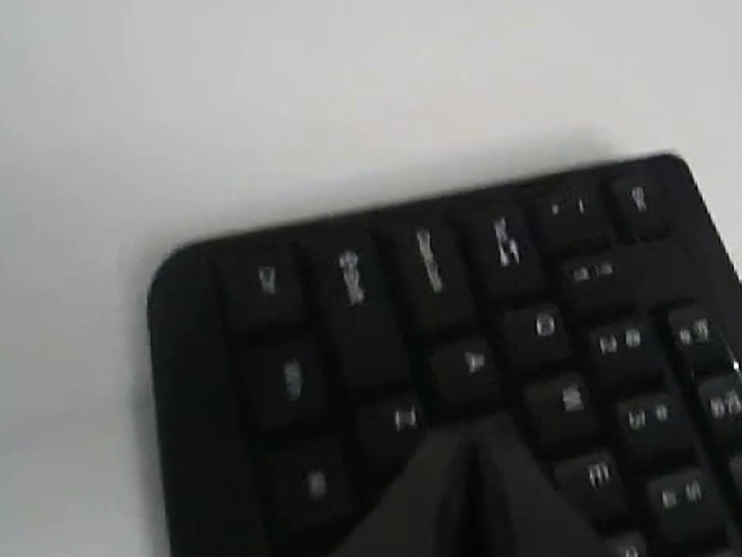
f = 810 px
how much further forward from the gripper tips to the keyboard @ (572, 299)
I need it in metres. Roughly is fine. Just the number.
0.08
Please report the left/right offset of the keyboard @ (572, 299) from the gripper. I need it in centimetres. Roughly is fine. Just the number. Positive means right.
3
